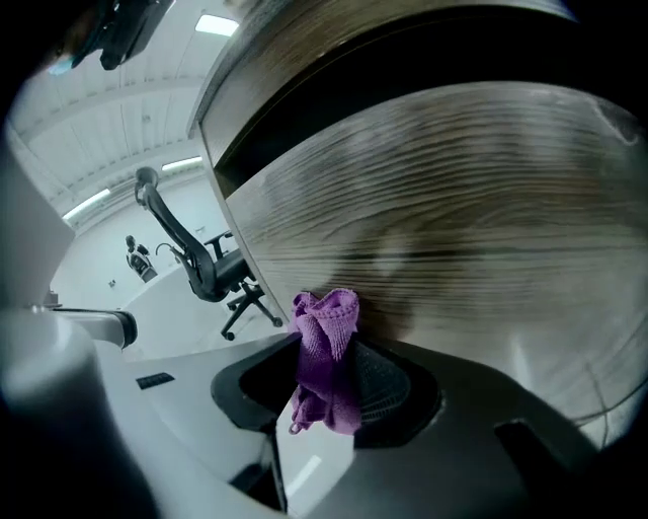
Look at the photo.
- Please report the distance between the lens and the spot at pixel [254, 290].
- 40.9 in, roughly.
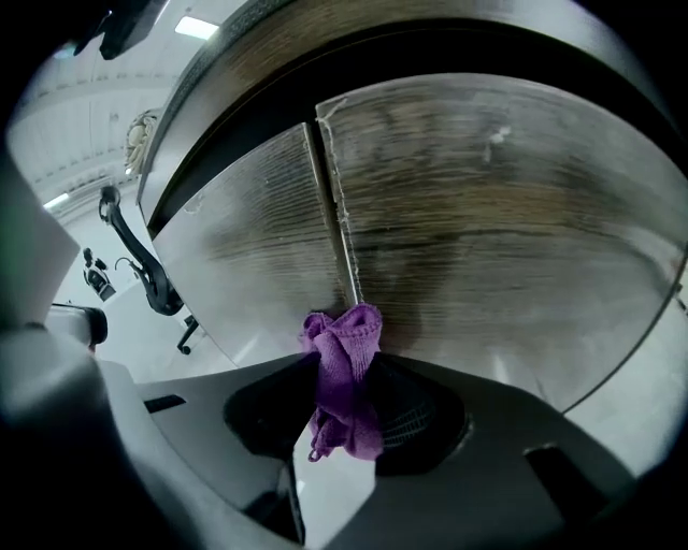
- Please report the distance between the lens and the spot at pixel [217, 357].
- 29.8 in, roughly.
